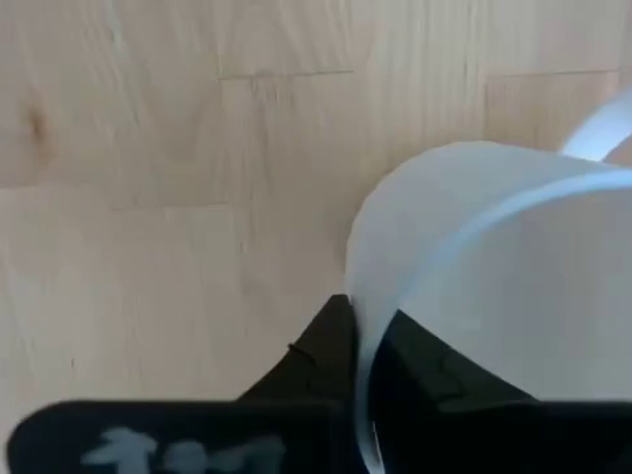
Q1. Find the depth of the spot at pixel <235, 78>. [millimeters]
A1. Roughly 152 millimetres from the viewpoint.

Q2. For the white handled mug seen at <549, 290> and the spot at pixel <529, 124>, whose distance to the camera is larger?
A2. I think the spot at pixel <529, 124>.

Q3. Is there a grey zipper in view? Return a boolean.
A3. False

